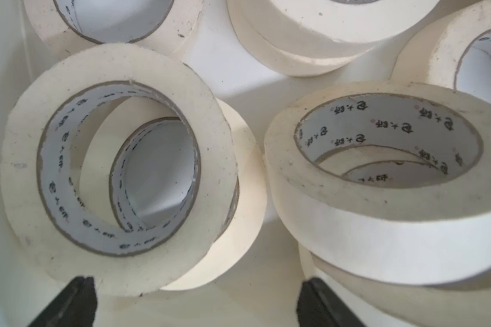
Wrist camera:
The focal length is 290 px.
Q1. pointing at the cream masking-tape roll near (488, 51): required horizontal and vertical move
Measure in m. Positive means right and up.
A1. (0.213, 0.038)

Q2. How far must you still advance to be level with the cream masking-tape roll near (488, 51) in m?
A2. 0.156

Q3. whats the distance to the art tape roll near (134, 262) from the gripper fingers
Measure in m.
A3. 0.054

